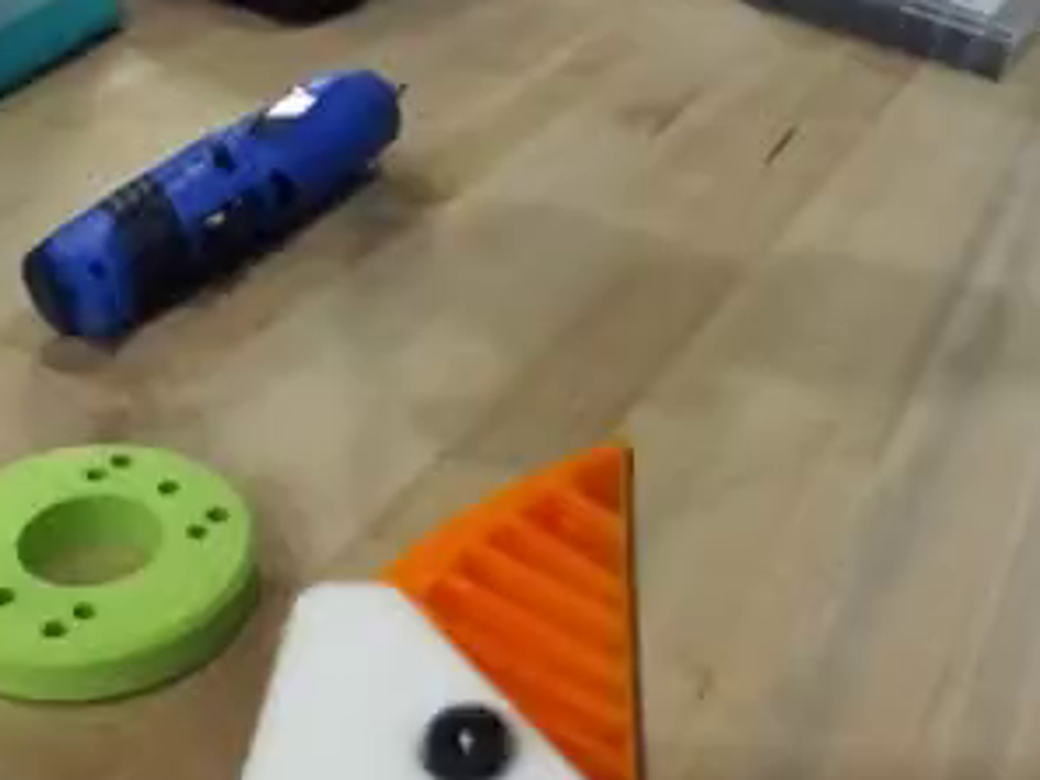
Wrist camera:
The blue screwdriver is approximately 47 mm in width.
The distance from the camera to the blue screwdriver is 483 mm.
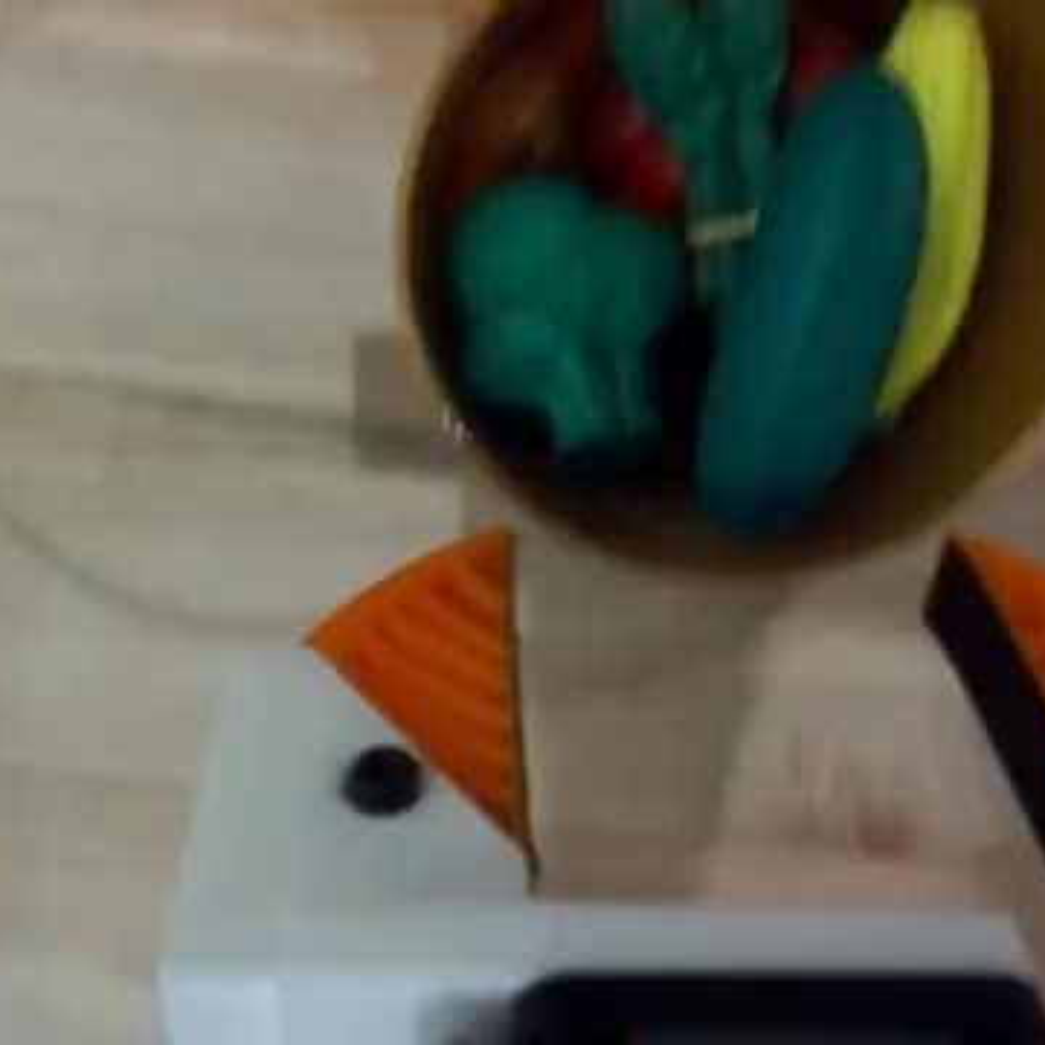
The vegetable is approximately 30 mm in width.
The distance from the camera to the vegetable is 184 mm.
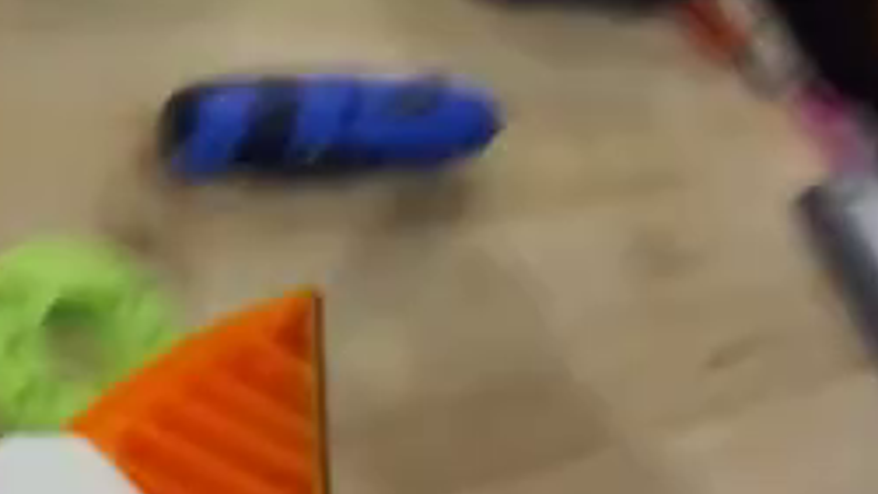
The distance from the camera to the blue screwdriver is 587 mm.
